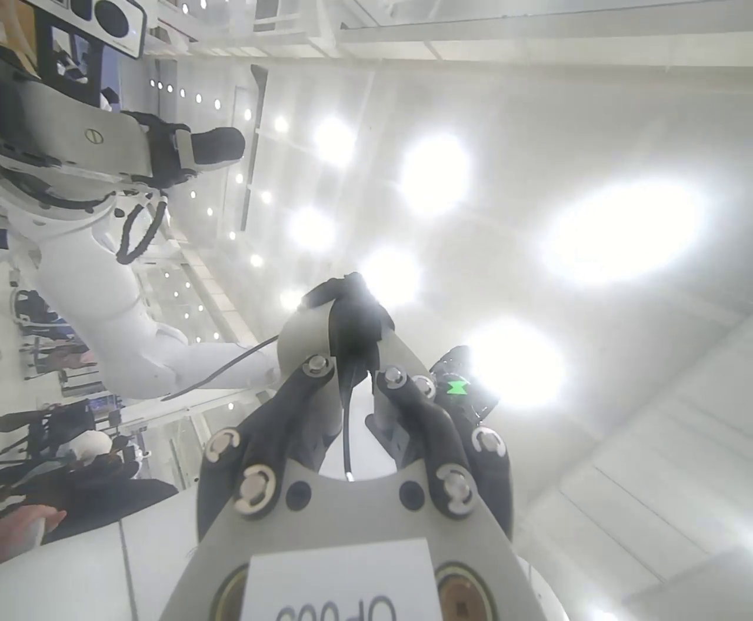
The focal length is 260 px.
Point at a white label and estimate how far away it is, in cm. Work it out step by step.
Pixel: (369, 581)
Edge pixels: (247, 580), (434, 580)
Size in pixels = 434 − 247 = 187 px
Actual size ≈ 3.2 cm
Distance = focal length × actual size ÷ size in pixels = 260 × 3.2 ÷ 187 = 4.4 cm
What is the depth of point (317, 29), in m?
4.122
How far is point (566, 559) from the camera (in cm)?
408.9
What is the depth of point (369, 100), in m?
4.162
